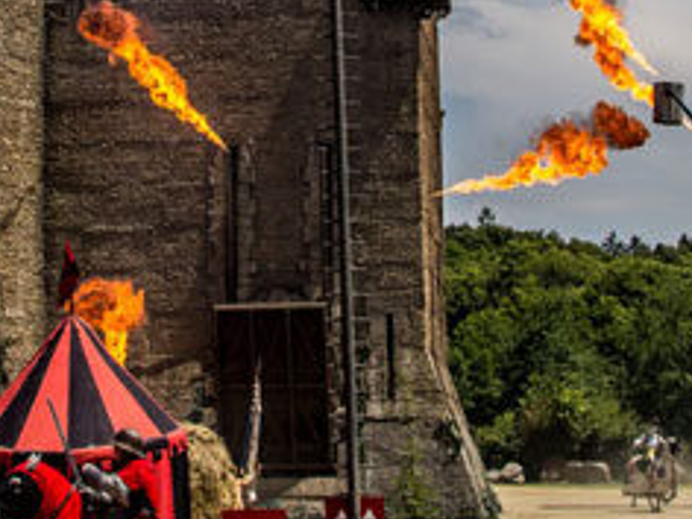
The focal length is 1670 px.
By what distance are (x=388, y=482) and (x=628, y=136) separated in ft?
22.5

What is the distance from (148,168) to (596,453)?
2319 cm

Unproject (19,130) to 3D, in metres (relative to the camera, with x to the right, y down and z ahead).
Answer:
(-5.82, -2.30, 29.31)

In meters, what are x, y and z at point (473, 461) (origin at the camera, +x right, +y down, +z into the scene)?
(2.10, 3.36, 27.99)

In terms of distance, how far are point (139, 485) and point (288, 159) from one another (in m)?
18.6

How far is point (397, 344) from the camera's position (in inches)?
1117

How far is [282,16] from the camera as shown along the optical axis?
96.5 feet

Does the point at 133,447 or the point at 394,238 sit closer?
the point at 133,447

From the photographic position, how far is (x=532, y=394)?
4964 centimetres

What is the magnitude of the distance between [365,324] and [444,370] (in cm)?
181

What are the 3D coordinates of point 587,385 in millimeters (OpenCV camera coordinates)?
(7344, 3836, 51599)

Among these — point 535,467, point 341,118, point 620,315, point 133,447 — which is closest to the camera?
point 133,447

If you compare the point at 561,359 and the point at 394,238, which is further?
the point at 561,359

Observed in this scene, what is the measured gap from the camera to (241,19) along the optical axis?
97.0 feet

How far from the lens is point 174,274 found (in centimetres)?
2904

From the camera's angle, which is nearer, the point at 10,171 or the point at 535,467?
the point at 10,171

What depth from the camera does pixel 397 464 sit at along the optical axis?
27473 millimetres

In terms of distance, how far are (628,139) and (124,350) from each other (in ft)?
30.4

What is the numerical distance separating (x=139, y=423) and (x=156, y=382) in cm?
1263

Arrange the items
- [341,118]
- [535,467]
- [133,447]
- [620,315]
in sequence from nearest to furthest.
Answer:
[133,447] < [341,118] < [535,467] < [620,315]

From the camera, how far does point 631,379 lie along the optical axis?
2128 inches

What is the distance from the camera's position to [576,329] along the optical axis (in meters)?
57.8

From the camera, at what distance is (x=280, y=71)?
29.4 meters
